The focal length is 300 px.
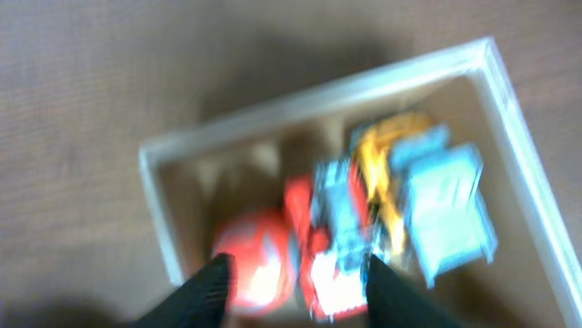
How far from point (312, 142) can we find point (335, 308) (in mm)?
125

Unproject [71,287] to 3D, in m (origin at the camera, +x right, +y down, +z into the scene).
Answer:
(-0.169, 0.094, 0.223)

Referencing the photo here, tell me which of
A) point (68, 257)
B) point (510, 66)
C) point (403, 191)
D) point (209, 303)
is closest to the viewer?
point (209, 303)

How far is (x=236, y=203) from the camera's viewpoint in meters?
0.235

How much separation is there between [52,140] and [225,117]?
0.136 metres

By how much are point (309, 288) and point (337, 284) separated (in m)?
0.017

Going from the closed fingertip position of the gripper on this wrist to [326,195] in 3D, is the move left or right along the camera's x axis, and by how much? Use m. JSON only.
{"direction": "right", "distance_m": 0.021}

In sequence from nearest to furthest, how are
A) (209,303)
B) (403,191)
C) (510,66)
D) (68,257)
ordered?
1. (209,303)
2. (403,191)
3. (68,257)
4. (510,66)

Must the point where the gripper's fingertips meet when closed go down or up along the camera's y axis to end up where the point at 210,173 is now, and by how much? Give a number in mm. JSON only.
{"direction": "up", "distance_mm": 26}

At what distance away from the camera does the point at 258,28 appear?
24.9cm

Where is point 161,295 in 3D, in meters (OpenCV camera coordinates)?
(-0.102, 0.102, 0.228)

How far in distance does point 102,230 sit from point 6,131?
0.107m

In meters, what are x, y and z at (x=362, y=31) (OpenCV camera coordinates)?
(0.060, -0.116, 0.256)

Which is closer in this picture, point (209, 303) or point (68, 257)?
point (209, 303)

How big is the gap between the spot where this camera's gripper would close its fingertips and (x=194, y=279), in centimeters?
3.3

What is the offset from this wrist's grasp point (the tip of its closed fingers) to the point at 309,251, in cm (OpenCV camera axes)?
(1.1, 1.9, 8.5)

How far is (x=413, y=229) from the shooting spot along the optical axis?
175 millimetres

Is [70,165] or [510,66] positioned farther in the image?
[510,66]

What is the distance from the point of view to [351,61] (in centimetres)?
25.4

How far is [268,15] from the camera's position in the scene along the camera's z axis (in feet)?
0.823

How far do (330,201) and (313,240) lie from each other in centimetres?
2.7

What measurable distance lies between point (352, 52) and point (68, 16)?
0.236m

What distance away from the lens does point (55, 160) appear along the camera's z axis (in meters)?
0.229

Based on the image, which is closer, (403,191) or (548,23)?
(403,191)

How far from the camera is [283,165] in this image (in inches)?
9.47

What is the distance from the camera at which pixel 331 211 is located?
0.177 meters

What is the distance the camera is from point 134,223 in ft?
0.754
